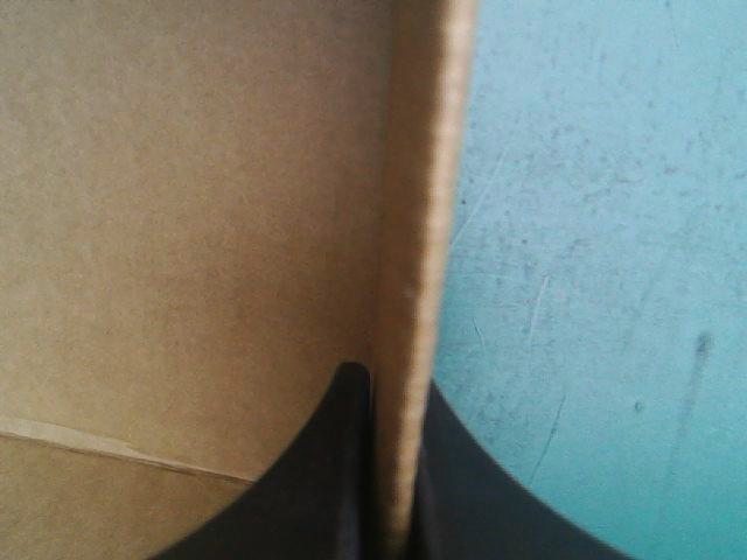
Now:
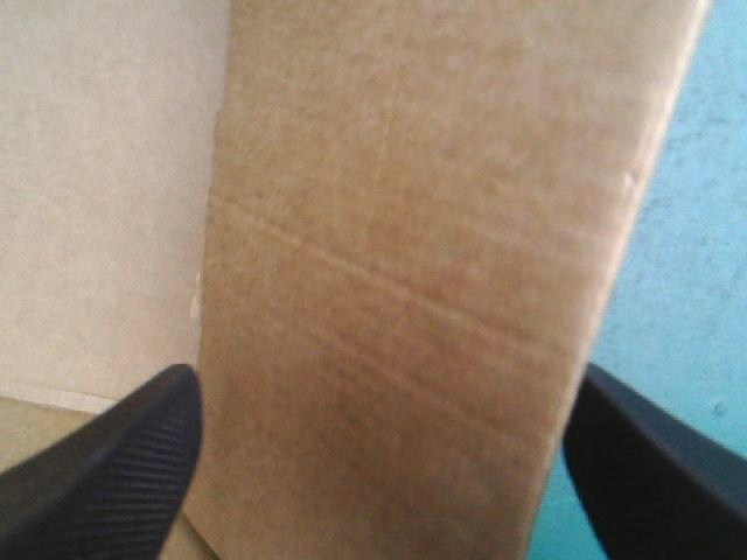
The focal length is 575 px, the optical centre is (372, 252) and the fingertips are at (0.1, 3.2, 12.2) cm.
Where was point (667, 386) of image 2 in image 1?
[596, 388]
